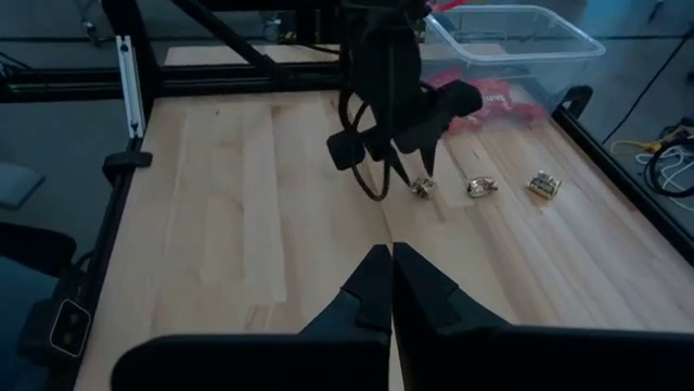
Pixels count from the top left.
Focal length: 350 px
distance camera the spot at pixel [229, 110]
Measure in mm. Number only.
603
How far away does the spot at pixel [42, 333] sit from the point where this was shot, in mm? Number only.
291
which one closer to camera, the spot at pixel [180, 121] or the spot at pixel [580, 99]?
spot at pixel [180, 121]
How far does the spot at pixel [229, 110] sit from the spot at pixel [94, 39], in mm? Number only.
2473
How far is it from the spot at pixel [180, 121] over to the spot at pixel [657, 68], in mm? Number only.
3655
